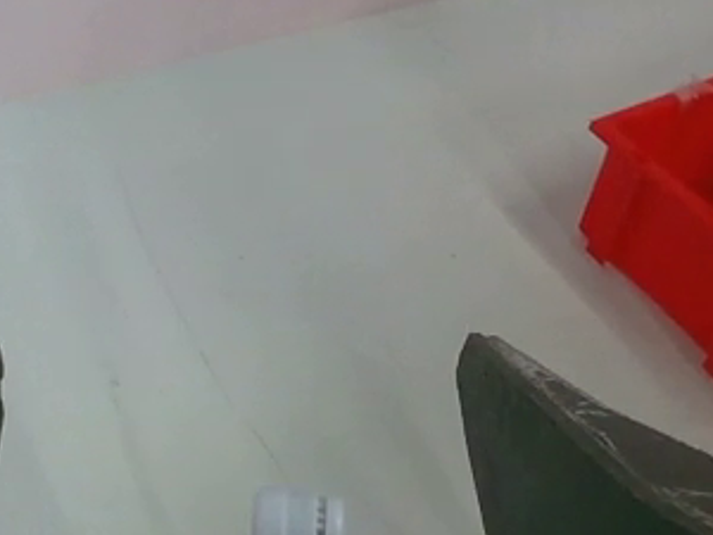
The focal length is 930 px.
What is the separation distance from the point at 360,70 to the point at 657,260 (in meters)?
0.247

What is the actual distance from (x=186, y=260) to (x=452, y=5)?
0.318m

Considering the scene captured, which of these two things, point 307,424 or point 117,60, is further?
point 117,60

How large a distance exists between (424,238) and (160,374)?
17.4 centimetres

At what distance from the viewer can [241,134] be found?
0.593 meters

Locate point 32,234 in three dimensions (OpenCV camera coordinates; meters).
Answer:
(-0.189, -0.019, 0.521)

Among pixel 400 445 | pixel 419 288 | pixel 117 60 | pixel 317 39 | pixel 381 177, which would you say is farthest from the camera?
pixel 317 39

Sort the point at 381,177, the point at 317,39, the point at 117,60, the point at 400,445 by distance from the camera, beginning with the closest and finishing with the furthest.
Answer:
1. the point at 400,445
2. the point at 381,177
3. the point at 117,60
4. the point at 317,39

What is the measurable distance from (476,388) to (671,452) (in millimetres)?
46

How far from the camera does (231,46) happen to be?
0.650 meters

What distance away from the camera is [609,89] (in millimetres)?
652

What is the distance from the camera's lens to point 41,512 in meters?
0.409

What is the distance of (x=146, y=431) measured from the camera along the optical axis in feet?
1.450

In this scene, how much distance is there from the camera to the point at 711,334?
492 mm

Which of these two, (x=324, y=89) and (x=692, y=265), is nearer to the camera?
(x=692, y=265)

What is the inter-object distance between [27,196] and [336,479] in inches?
10.11

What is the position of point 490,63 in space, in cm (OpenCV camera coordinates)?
(9.2, -14.3, 66.2)

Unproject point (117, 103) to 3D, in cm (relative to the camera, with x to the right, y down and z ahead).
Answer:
(-16.0, -11.0, 60.4)

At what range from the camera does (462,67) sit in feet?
2.157

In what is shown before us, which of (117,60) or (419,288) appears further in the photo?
(117,60)

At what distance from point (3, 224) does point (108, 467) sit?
0.177 metres

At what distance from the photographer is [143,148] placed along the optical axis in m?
0.575

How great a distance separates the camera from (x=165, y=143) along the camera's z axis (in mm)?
581
